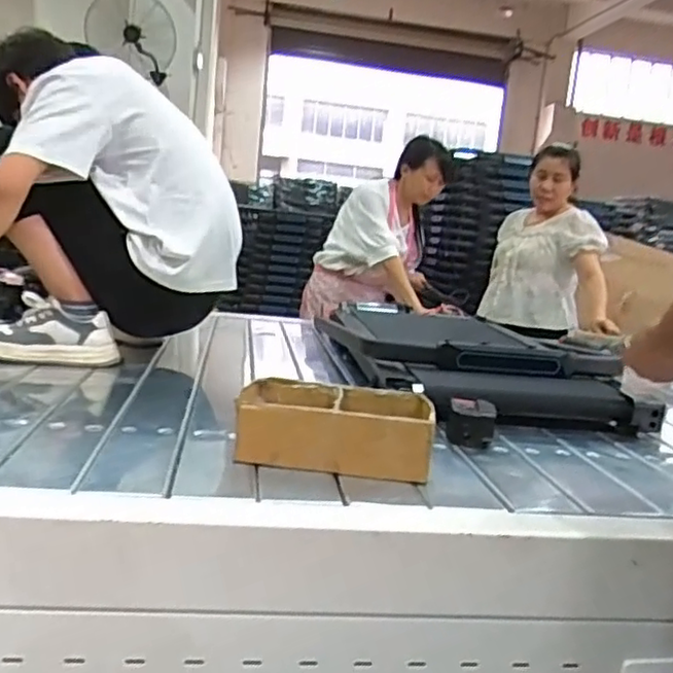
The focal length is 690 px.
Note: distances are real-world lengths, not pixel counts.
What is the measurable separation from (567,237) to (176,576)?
7.463ft

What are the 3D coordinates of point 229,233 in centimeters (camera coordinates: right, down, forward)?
(-22.6, -21.9, 146.5)

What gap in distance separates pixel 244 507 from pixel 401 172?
7.005 ft

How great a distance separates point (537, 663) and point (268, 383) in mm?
517

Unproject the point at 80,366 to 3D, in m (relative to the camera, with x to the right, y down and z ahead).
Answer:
(-0.509, 0.060, 1.376)

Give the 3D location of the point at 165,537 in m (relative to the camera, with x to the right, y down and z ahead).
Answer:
(-0.175, 0.206, 0.706)

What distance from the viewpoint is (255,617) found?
28.47 inches

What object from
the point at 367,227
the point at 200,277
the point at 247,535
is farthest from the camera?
the point at 367,227

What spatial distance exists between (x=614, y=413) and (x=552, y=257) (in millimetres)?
1556

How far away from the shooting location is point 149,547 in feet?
2.316

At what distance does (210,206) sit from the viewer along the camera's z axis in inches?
55.21

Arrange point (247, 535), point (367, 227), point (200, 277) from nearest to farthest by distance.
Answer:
point (247, 535), point (200, 277), point (367, 227)

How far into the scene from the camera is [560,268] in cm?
268.4

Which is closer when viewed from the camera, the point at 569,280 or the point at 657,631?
the point at 657,631

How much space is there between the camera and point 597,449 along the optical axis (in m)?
1.156

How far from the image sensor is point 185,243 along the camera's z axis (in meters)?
1.350

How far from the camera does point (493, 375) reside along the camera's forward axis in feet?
4.436

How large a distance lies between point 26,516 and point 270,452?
300mm

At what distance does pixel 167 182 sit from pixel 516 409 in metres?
0.821

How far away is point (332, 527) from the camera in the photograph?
0.730 meters

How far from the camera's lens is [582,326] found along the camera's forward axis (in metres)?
2.612

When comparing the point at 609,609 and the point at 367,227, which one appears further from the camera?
the point at 367,227

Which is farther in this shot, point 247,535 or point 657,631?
point 657,631
